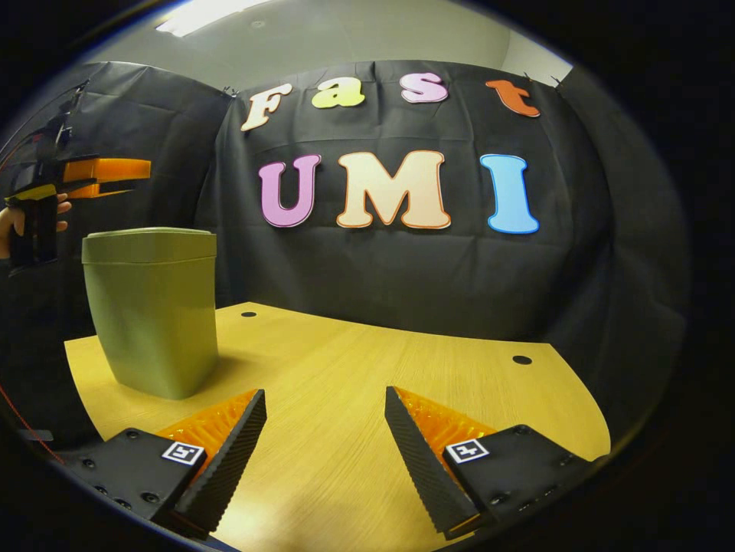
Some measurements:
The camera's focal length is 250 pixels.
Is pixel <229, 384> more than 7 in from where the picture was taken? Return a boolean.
true

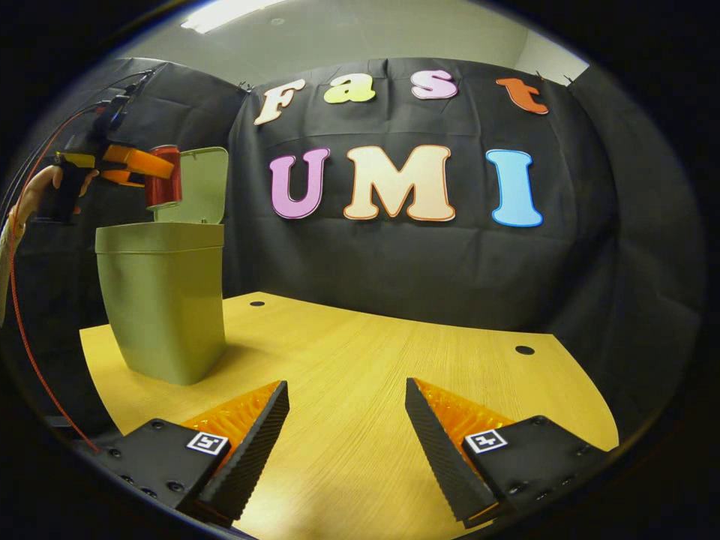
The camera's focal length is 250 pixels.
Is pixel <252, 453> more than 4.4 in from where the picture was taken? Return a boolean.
false

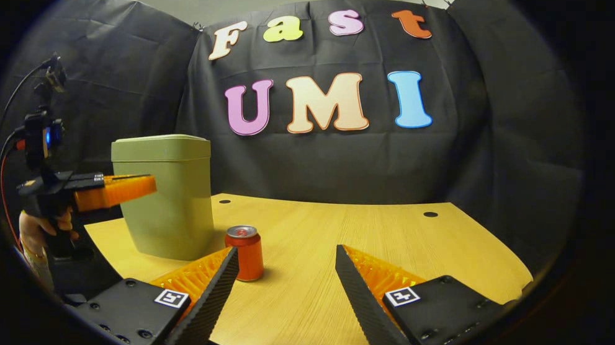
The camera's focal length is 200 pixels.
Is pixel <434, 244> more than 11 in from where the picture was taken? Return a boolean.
true

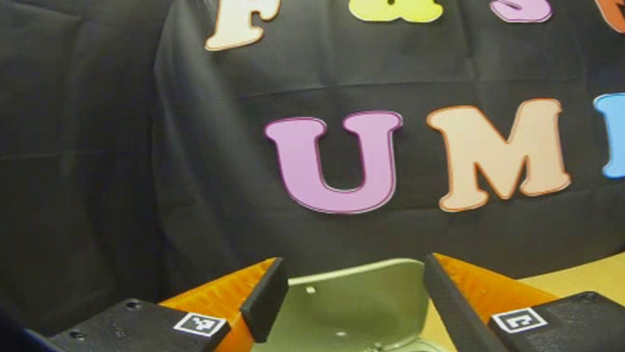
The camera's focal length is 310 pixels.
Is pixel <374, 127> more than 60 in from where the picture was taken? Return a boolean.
false

